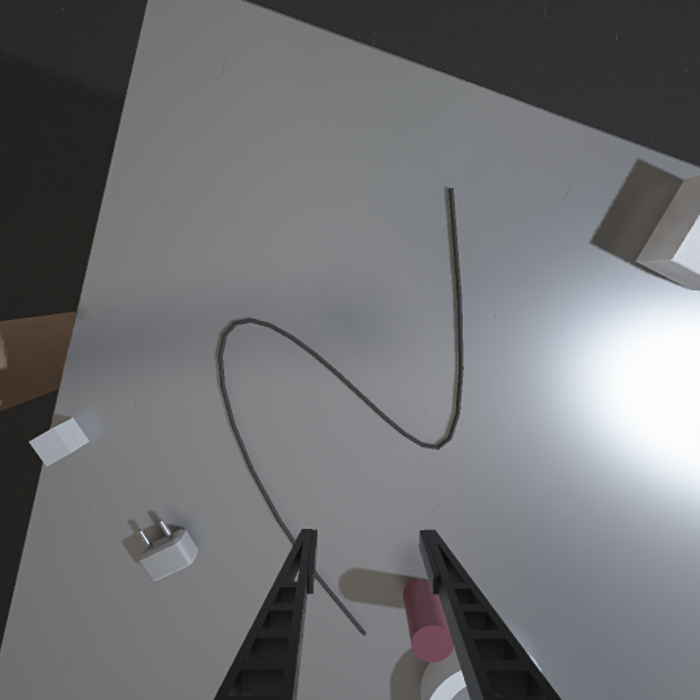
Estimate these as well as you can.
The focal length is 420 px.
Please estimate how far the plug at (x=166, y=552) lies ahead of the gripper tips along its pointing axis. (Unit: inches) 6.5 in.
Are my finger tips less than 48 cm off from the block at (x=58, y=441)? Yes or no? Yes.
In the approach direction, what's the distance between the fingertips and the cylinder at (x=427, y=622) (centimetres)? 13.5 cm.
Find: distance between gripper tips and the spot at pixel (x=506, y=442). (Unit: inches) 8.5 in.
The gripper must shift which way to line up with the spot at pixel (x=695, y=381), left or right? Right.
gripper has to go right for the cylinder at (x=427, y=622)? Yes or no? Yes.
